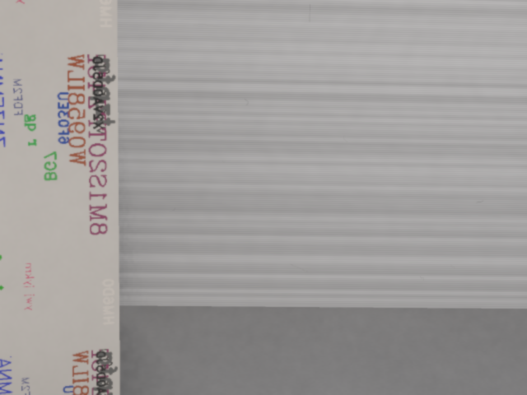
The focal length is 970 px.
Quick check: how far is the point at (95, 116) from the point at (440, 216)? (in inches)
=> 5.1 inches
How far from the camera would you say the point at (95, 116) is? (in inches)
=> 6.6 inches
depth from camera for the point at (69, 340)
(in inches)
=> 6.8 inches
